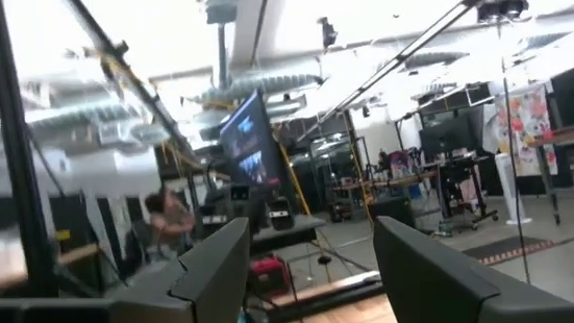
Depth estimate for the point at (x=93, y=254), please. about 3470 millimetres
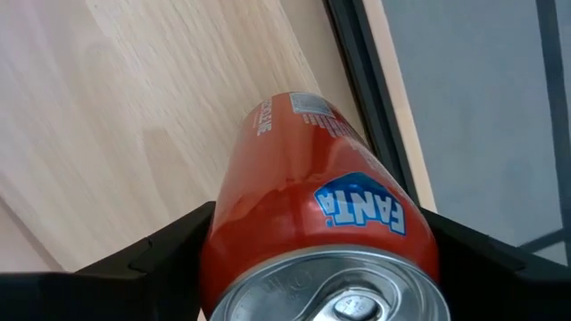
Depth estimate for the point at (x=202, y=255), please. about 71 millimetres
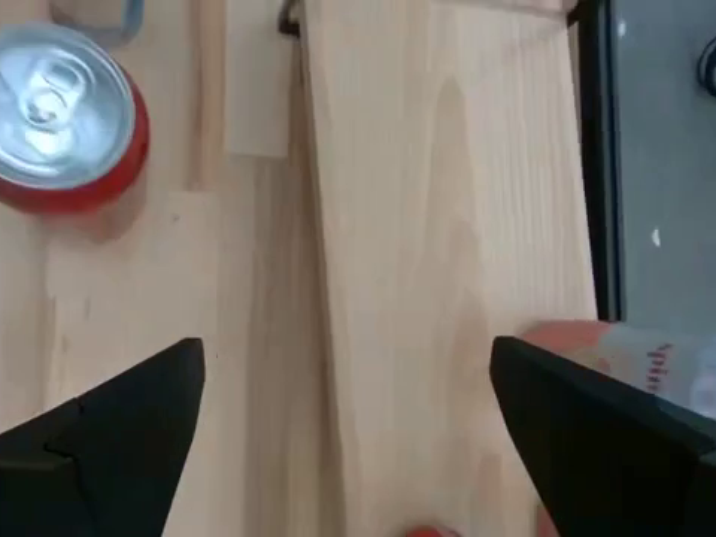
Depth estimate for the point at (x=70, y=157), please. about 146 millimetres
